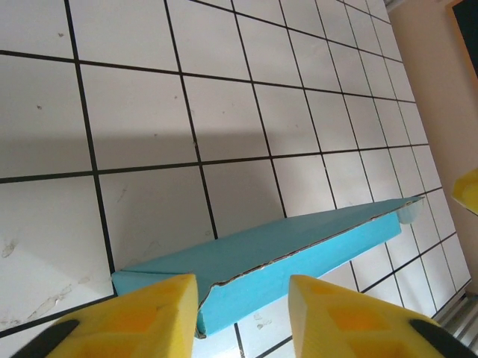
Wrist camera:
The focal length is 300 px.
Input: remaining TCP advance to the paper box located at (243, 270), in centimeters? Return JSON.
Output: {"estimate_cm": 3.9}
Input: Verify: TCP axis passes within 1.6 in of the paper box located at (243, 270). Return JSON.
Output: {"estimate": true}
